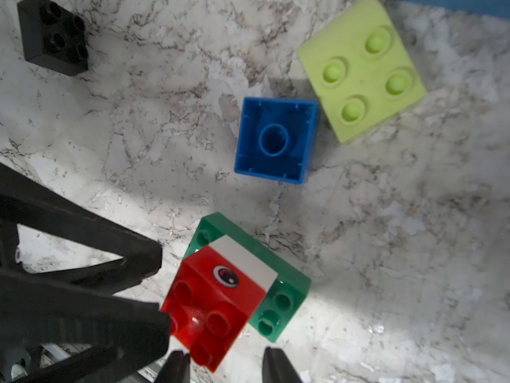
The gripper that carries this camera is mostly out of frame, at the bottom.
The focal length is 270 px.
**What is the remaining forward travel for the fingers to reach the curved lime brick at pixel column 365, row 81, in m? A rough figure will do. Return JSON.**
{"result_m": 0.05}

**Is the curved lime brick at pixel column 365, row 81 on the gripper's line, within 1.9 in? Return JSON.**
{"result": false}

